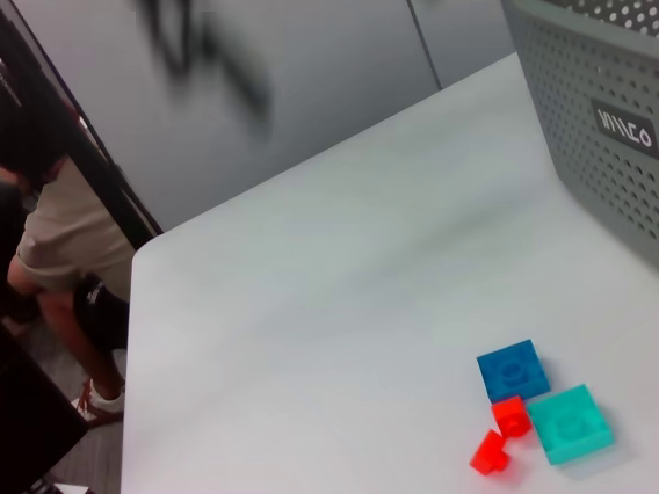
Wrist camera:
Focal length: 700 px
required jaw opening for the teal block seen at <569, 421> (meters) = 0.031
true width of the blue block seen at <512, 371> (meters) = 0.031
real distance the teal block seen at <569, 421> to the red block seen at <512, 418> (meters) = 0.027
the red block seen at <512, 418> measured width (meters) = 0.015
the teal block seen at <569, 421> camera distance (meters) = 0.338
